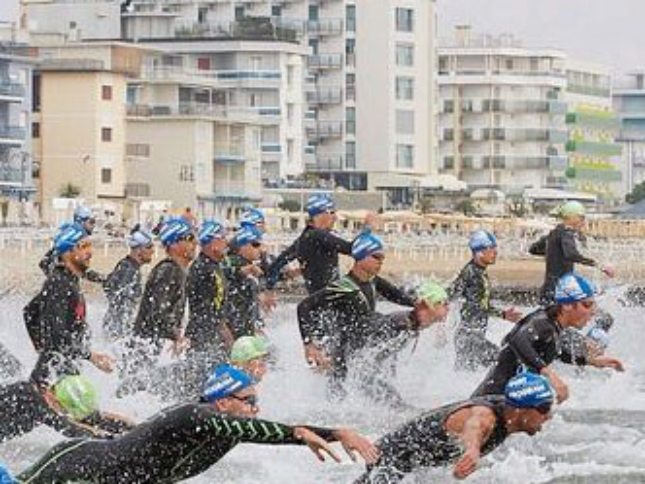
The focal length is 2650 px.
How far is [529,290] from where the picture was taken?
170 ft

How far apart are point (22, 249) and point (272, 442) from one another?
173 ft

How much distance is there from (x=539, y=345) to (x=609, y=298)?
2451 centimetres

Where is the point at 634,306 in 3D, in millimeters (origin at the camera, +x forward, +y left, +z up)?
(47475, -5506, -1136)

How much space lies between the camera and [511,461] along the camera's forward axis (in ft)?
59.5

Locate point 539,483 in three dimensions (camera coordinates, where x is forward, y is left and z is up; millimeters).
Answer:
(18019, -1456, -1625)

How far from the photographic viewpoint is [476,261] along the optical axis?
904 inches

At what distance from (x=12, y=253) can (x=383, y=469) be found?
1969 inches

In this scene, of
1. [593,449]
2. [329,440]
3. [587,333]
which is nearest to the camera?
[329,440]

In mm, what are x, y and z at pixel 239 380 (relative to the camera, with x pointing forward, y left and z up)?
(14198, 442, -740)

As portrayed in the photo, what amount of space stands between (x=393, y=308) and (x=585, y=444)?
24.3 meters

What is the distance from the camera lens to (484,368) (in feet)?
76.8

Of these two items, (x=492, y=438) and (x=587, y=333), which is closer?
(x=492, y=438)

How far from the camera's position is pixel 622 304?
136ft

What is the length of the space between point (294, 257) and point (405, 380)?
7.09ft

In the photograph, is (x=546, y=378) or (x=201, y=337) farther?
(x=201, y=337)

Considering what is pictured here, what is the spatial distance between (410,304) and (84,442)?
7.16m

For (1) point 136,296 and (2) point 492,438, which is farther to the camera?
(1) point 136,296

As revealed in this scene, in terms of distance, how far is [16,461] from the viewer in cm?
1792

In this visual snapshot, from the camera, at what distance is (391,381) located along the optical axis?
74.6 ft

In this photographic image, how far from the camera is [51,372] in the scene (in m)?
17.5

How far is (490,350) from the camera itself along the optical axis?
23.3 metres

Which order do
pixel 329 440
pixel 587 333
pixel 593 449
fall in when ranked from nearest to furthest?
pixel 329 440
pixel 593 449
pixel 587 333
